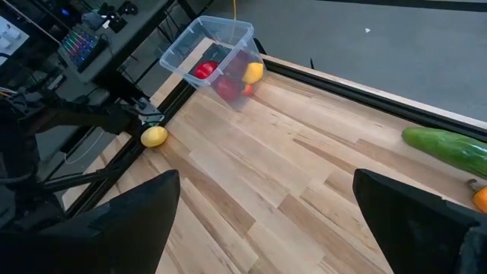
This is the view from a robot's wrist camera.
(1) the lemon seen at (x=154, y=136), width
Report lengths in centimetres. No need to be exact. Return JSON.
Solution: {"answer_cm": 8}
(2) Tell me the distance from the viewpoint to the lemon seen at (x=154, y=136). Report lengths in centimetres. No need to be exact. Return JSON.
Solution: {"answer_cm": 71}
